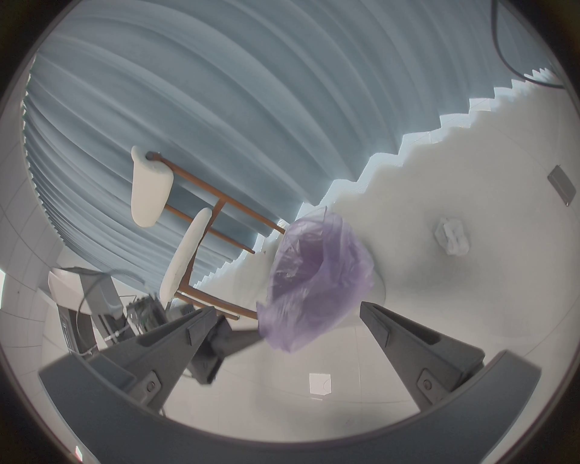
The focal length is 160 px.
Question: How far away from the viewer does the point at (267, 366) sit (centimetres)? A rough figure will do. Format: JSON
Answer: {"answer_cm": 51}

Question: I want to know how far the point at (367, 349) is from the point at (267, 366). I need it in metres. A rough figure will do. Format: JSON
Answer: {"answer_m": 0.41}

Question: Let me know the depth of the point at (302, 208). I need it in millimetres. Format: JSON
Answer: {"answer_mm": 835}

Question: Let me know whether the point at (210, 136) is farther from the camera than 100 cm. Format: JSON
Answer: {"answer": false}

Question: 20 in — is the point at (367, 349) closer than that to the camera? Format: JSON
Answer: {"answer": true}

